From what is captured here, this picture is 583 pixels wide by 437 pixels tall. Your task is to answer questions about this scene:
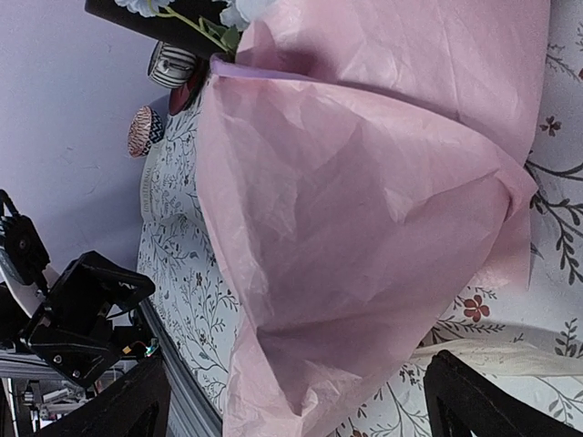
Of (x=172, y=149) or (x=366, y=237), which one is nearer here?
(x=366, y=237)

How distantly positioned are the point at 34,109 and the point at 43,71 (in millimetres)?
87

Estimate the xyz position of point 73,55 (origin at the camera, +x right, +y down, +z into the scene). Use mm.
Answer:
(-489, -357, 504)

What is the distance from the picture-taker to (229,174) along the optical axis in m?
0.107

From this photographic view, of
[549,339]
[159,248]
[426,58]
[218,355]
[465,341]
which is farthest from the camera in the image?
[159,248]

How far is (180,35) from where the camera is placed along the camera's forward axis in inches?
10.86

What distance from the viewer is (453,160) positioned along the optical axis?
0.085 meters

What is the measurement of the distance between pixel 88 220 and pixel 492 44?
775 millimetres

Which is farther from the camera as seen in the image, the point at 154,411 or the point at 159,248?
the point at 159,248

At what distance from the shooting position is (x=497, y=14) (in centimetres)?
7.3

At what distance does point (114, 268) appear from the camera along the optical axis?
233 millimetres

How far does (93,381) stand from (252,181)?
22.3 centimetres

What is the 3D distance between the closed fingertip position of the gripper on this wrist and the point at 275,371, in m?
0.012

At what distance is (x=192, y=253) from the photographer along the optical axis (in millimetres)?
406

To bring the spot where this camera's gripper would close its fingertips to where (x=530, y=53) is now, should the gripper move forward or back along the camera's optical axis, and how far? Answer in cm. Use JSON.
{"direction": "back", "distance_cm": 1.7}

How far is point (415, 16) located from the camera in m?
0.079

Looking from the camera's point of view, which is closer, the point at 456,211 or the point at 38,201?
the point at 456,211

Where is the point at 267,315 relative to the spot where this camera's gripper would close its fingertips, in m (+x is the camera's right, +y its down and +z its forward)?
(-0.010, -0.019, 0.006)

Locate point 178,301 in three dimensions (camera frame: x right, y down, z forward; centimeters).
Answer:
(-17.2, 12.7, 43.0)

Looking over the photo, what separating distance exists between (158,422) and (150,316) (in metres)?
0.517

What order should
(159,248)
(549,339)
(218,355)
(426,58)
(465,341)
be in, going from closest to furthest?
(426,58) → (549,339) → (465,341) → (218,355) → (159,248)

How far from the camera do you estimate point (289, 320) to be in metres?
0.099

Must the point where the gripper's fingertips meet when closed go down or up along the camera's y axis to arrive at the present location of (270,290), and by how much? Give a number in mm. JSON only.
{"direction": "up", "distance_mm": 28}

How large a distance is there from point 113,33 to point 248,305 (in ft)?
2.451

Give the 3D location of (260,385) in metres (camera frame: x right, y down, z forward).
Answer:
(-0.014, 0.074, 0.122)

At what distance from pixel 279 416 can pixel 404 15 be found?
0.543 ft

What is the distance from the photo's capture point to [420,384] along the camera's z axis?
0.151 metres
